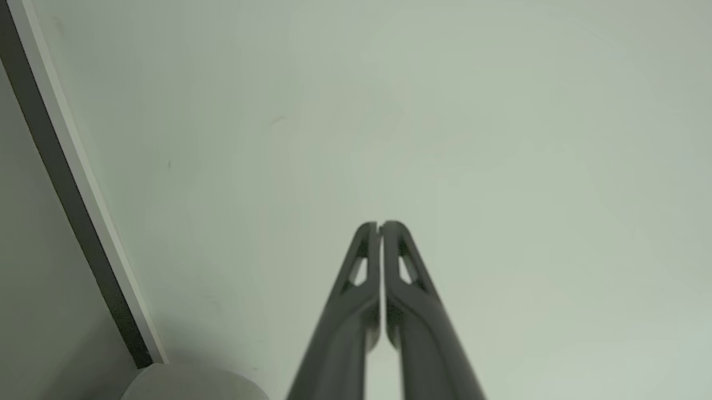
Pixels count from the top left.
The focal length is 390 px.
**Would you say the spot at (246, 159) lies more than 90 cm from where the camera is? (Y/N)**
N.

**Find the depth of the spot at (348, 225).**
~64.5 cm.

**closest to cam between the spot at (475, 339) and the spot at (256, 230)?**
The spot at (256, 230).

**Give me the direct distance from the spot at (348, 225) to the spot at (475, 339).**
~36.5 cm.

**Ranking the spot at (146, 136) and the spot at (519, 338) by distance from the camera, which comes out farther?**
The spot at (519, 338).

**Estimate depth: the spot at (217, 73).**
~53.0 cm.

